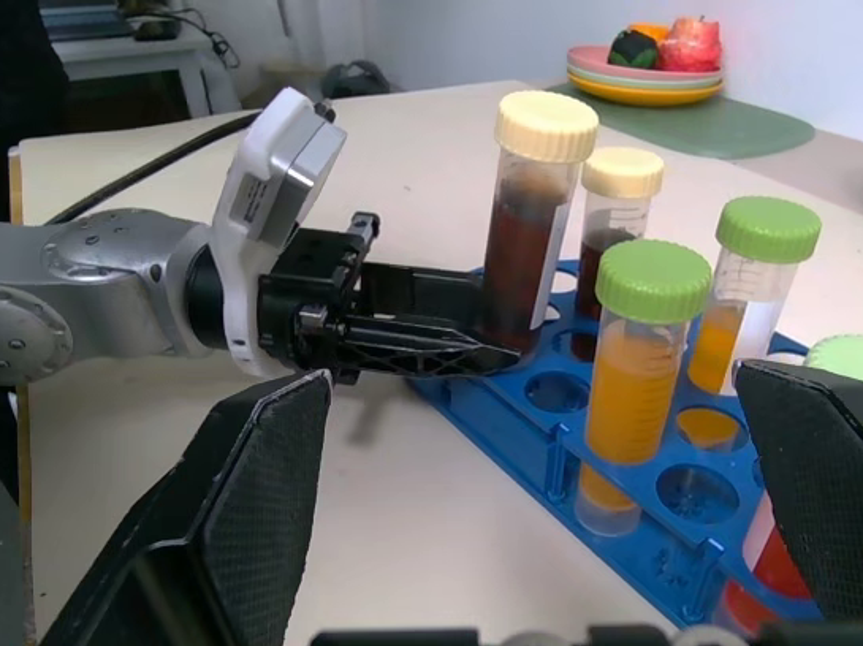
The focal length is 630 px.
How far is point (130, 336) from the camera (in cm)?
25.4
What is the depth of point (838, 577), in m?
0.075
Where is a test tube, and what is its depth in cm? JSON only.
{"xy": [545, 133], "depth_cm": 20.3}
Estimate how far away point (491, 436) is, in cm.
27.5
